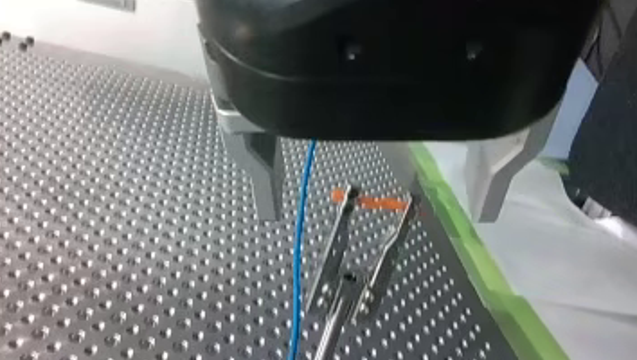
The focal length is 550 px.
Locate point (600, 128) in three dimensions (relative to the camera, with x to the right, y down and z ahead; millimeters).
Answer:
(448, -82, 860)

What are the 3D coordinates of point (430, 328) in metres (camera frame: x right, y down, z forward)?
(0.088, 0.116, 0.424)

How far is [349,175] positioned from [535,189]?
0.34 meters

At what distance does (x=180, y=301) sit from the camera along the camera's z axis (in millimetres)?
381

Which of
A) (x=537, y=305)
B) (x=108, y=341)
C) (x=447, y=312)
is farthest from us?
(x=537, y=305)

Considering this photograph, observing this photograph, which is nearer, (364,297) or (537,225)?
(364,297)

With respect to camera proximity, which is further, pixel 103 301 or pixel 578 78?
pixel 578 78

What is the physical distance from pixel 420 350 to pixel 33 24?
1170mm

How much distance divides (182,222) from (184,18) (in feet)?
2.83

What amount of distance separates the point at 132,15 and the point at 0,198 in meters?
0.88

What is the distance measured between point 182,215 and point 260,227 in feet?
0.22

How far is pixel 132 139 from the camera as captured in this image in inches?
22.96

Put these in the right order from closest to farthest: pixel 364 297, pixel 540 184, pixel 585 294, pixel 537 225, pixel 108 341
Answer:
pixel 364 297 → pixel 108 341 → pixel 585 294 → pixel 537 225 → pixel 540 184

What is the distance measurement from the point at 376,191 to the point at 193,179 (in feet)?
0.69

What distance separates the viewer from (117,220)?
445 millimetres

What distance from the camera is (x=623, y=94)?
0.83 m

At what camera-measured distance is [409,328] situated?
41.7 cm

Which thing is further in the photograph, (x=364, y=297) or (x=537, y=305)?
(x=537, y=305)

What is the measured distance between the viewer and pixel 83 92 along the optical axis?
657 millimetres

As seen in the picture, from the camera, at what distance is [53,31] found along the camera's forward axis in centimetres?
122.3

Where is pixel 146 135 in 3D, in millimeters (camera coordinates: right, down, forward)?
(-185, -48, 598)

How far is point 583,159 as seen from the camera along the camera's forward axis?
2.908 feet

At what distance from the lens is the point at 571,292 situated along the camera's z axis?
54.2cm
